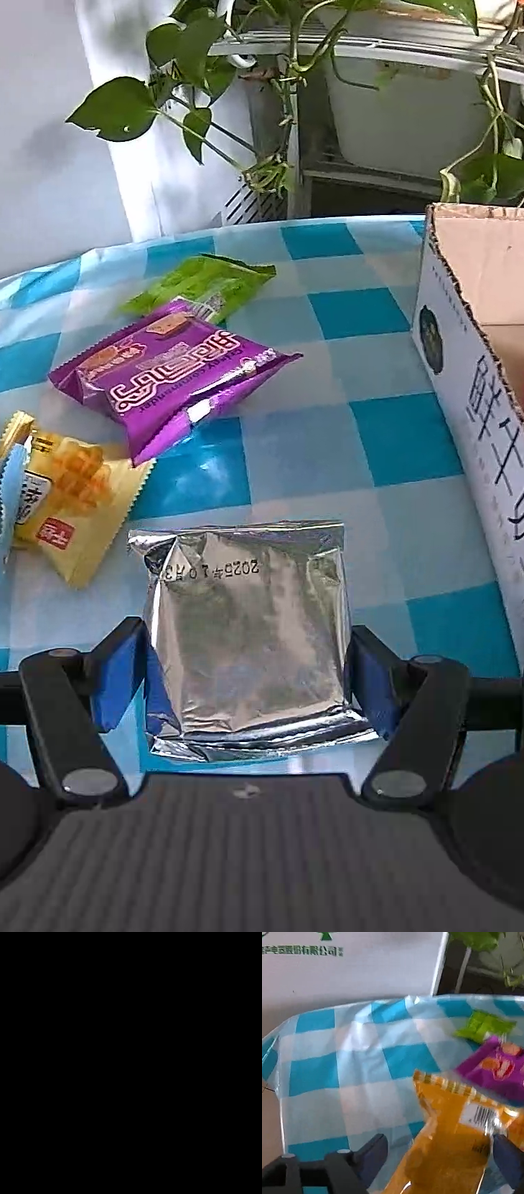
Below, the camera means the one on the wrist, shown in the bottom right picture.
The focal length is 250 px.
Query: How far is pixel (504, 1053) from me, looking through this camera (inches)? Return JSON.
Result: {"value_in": 10.6}
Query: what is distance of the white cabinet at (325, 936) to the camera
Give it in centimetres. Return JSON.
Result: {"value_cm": 36.8}
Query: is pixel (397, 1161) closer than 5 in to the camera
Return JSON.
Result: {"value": false}
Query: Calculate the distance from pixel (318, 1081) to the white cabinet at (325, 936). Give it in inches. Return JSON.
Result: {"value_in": 9.8}
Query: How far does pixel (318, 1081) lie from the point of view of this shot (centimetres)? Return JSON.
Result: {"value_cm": 26.4}
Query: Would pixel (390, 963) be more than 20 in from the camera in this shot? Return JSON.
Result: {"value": false}
